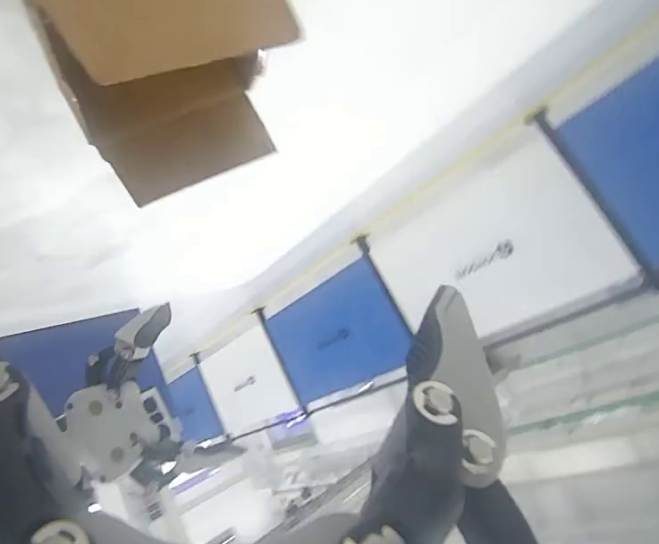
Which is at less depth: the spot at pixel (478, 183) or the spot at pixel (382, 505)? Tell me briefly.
The spot at pixel (382, 505) is nearer the lens.
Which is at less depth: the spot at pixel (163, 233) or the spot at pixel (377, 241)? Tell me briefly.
The spot at pixel (163, 233) is nearer the lens.
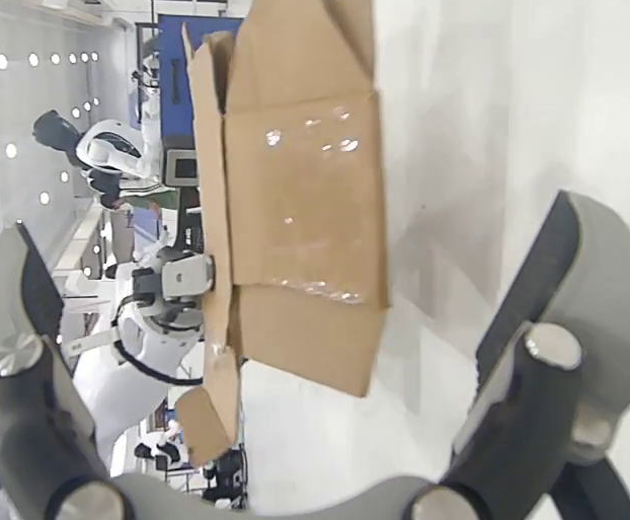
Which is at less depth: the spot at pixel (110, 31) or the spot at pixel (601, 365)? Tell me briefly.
The spot at pixel (601, 365) is nearer the lens.
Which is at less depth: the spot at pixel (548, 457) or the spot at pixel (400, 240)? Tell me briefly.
The spot at pixel (548, 457) is nearer the lens.
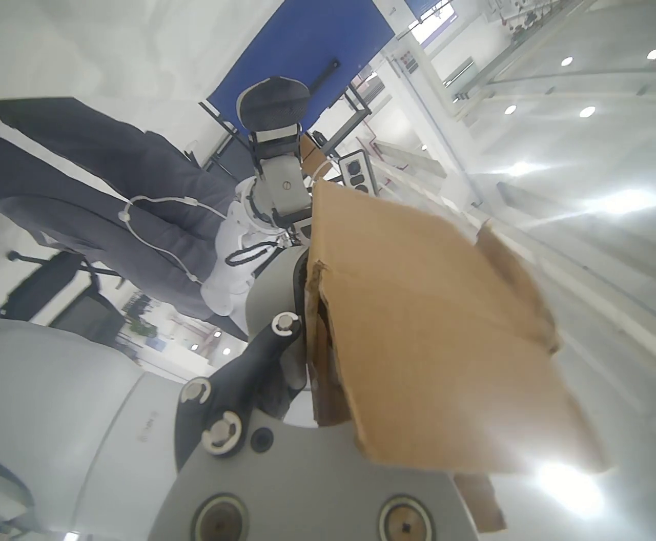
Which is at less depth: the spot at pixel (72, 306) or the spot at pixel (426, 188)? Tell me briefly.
The spot at pixel (72, 306) is nearer the lens.
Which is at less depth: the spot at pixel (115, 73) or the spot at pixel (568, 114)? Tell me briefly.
The spot at pixel (115, 73) is nearer the lens.
